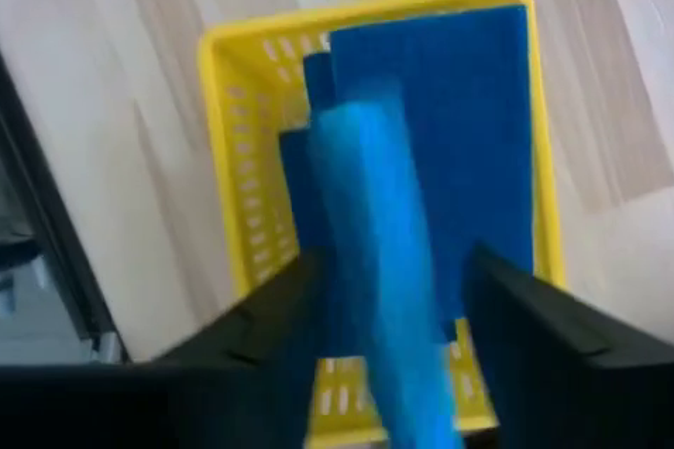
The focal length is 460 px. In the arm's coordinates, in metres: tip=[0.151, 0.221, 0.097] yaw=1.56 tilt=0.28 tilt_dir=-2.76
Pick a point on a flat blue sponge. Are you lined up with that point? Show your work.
Flat blue sponge: at (381, 280)
Spot straight below the gripper: (402, 269)
Gap right in the picture ≈ -0.004 m
Gap up in the picture ≈ 0.000 m
Picture right, in the arm's axes = (cos(yaw), sin(yaw)) = (cos(1.56), sin(1.56)) = (0.011, 1.000)
Picture up, in the arm's axes = (-sin(yaw), cos(yaw)) = (-1.000, 0.011)
Move = gap right × picture right + gap up × picture up = -0.004 × (0.011, 1.000) + 0.000 × (-1.000, 0.011) = (0.000, -0.004) m
Goal = tip + move = (0.151, 0.221) + (0.000, -0.004) = (0.151, 0.217) m
Length of the move = √(0.000² + (-0.004)²) = 0.004 m
Lined up (within 0.02 m)? 0.004 < 0.02, so yes
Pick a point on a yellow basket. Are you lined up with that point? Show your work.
Yellow basket: at (226, 153)
Spot straight below the gripper: (402, 269)
Gap right in the picture ≈ -0.063 m
Gap up in the picture ≈ 0.026 m
Picture right, in the arm's axes = (cos(yaw), sin(yaw)) = (cos(1.56), sin(1.56)) = (0.011, 1.000)
Picture up, in the arm's axes = (-sin(yaw), cos(yaw)) = (-1.000, 0.011)
Move = gap right × picture right + gap up × picture up = -0.063 × (0.011, 1.000) + 0.026 × (-1.000, 0.011) = (-0.027, -0.063) m
Goal = tip + move = (0.151, 0.221) + (-0.027, -0.063) = (0.124, 0.158) m
Length of the move = √((-0.027)² + (-0.063)²) = 0.069 m
Lined up (within 0.02 m)? 0.069 ≥ 0.02, so no
